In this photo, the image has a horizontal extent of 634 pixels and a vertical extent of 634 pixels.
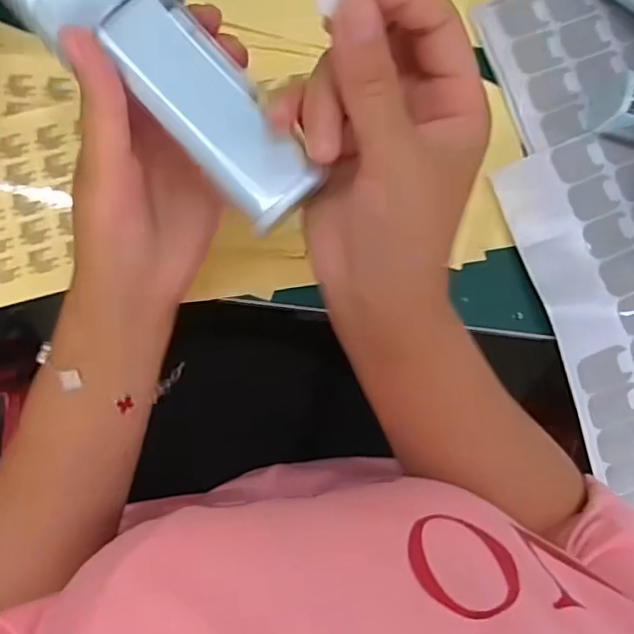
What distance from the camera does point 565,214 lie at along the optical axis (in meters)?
0.385

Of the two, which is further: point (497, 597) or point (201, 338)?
point (201, 338)

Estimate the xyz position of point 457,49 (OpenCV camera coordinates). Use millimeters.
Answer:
(49, -96, 212)

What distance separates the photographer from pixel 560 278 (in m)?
0.381

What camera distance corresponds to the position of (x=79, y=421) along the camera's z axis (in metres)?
0.273

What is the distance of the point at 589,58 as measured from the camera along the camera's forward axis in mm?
400

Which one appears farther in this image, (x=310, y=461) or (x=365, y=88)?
(x=310, y=461)

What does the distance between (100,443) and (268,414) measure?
0.589 ft

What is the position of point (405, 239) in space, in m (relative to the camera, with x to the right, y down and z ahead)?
(0.031, -0.029, 0.219)

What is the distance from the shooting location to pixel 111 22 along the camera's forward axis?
0.707ft

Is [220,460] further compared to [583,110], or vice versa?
[220,460]

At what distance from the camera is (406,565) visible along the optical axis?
0.240 metres

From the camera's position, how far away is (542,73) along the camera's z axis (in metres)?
0.391

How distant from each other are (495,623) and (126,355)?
0.190 m

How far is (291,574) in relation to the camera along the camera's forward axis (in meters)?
0.241

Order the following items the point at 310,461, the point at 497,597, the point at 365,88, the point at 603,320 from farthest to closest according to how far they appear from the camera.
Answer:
the point at 310,461, the point at 603,320, the point at 497,597, the point at 365,88

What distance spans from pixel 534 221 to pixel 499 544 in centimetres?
21.6

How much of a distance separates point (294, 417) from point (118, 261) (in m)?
0.229

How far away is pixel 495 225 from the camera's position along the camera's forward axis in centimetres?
38.3

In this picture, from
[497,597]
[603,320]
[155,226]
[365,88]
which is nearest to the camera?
[365,88]

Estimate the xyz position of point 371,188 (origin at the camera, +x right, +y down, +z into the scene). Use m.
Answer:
(0.019, -0.047, 0.214)

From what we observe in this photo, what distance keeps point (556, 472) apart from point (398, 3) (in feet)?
0.822

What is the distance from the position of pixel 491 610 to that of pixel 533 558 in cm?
3.2
